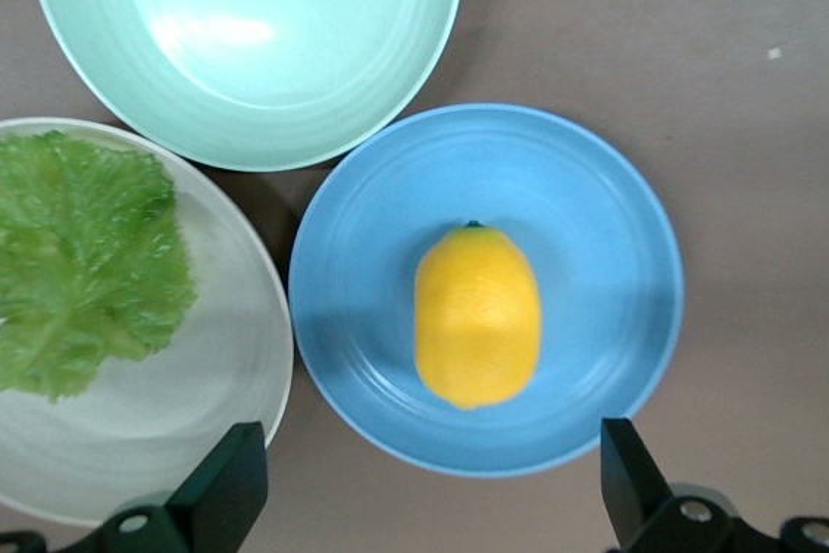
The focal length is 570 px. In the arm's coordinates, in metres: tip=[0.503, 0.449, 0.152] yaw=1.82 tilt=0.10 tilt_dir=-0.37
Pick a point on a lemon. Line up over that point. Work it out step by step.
Lemon: at (476, 315)
Where the gripper would land: (456, 316)
Gap right in the picture ≈ 0.009 m
Gap up in the picture ≈ 0.000 m
Picture right, in the arm's axes = (cos(yaw), sin(yaw)) = (cos(1.82), sin(1.82)) = (-0.247, 0.969)
Picture up, in the arm's axes = (-sin(yaw), cos(yaw)) = (-0.969, -0.247)
Move = gap right * picture right + gap up * picture up = 0.009 * (-0.247, 0.969) + 0.000 * (-0.969, -0.247) = (-0.002, 0.009) m
Goal = tip + move = (0.503, 0.449) + (-0.002, 0.009) = (0.501, 0.458) m
Distance to move = sqrt((-0.002)^2 + 0.009^2) = 0.009 m
Lined up to begin with (within 0.02 m)? 0.009 < 0.02, so yes
